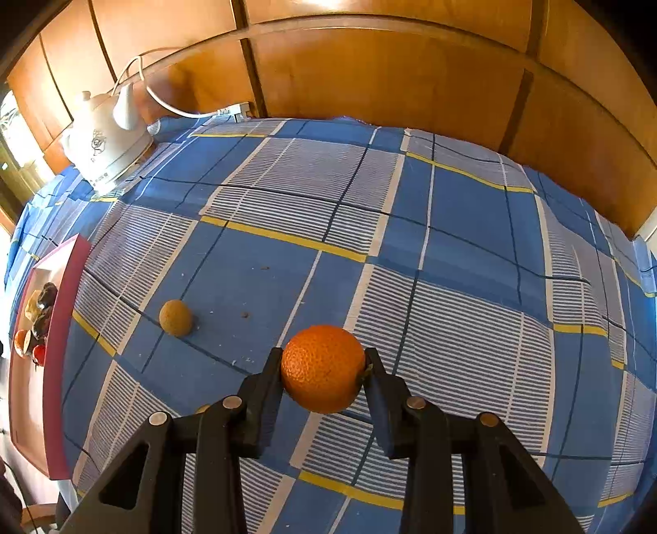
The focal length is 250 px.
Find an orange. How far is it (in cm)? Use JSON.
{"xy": [323, 368], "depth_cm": 9.5}
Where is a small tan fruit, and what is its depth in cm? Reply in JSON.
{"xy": [175, 317], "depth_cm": 15.8}
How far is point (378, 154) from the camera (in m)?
0.250
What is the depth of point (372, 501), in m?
0.108
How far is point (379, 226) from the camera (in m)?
0.200
